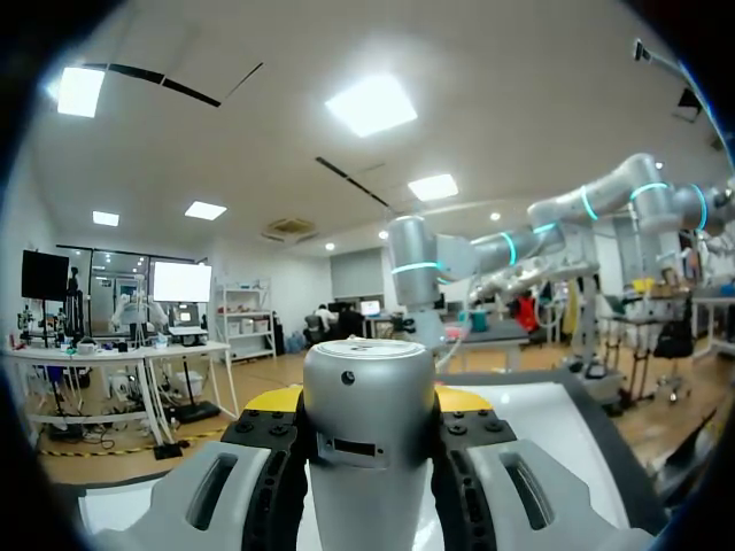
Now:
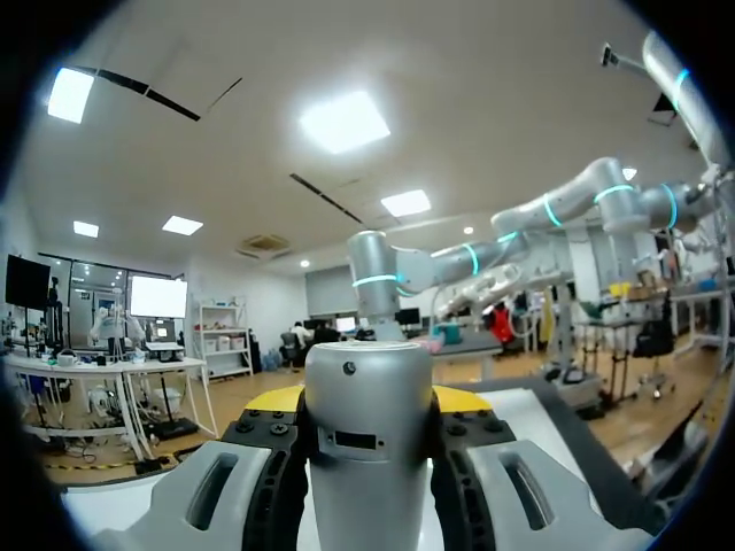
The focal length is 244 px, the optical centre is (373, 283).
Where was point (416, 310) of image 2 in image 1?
[442, 295]
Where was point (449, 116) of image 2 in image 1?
[476, 100]
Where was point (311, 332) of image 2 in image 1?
[336, 315]
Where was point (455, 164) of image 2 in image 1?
[482, 149]
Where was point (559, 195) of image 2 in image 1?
[597, 189]
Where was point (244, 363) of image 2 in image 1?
[267, 345]
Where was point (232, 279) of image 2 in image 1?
[257, 262]
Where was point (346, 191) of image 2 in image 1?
[372, 174]
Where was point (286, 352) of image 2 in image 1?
[310, 335]
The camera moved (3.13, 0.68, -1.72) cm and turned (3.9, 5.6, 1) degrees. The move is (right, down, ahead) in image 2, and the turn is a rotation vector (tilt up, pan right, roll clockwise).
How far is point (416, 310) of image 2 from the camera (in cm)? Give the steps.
Same point in image 1: (442, 295)
Lens distortion: small
Corrected for the turn = (442, 295) rotated by (-3.9, -5.6, -1) degrees = (417, 310)
Disparity in x = 417 − 416 = 1 px, too small to triangulate
Depth by eye ≈ 497.9 cm
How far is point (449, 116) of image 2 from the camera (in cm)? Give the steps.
Same point in image 1: (476, 100)
Lens distortion: too large to triangulate
Depth by eye ≈ 172.8 cm
